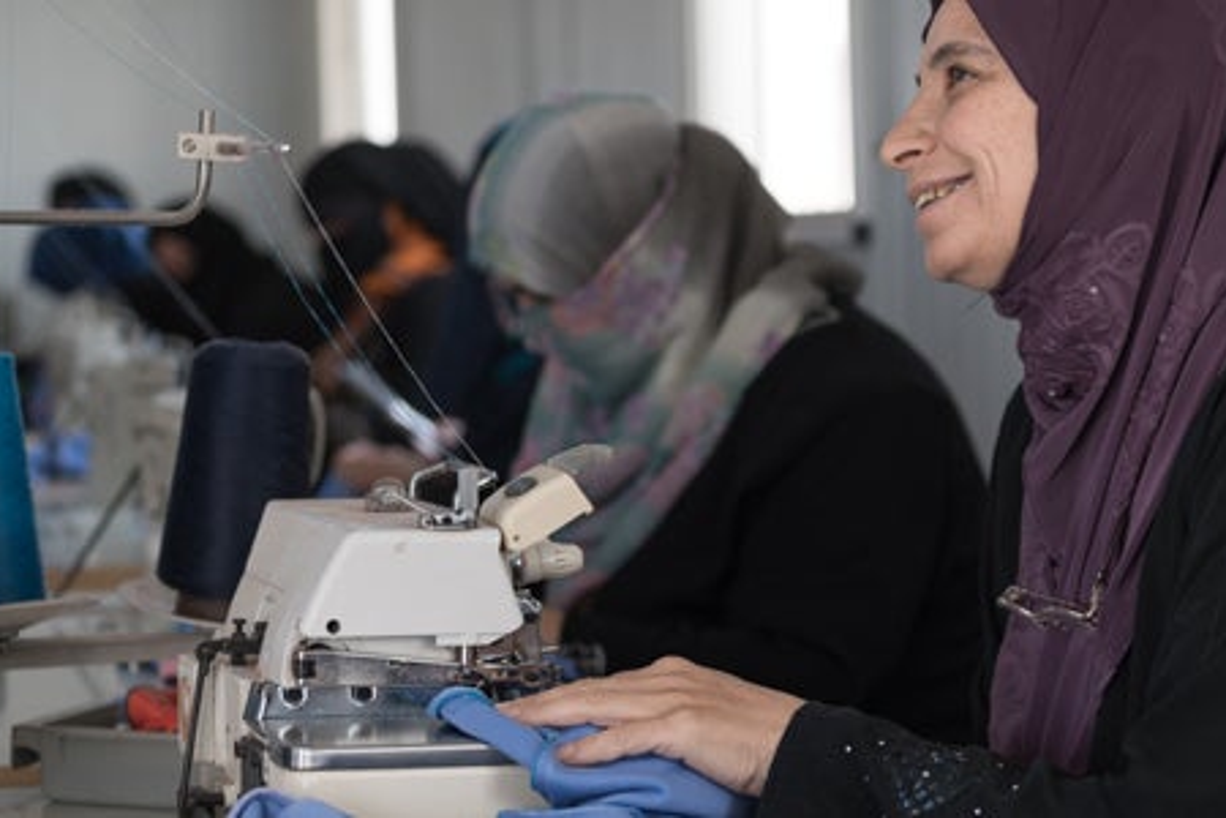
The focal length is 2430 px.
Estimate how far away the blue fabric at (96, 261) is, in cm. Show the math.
Edges: (27, 263), (148, 263)
Real size: about 35.0 cm
Apparent size = 148 - 27 = 121 px
Distance = focal length * real size / apparent size = 2430 * 35.0 / 121 = 702.9 cm
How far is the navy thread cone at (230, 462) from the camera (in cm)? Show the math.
Edges: (263, 341), (217, 619)
Real size: about 28.1 cm
Apparent size = sqrt((263 - 217)^2 + (619 - 341)^2) = 282 px
Distance = focal length * real size / apparent size = 2430 * 28.1 / 282 = 242.1 cm
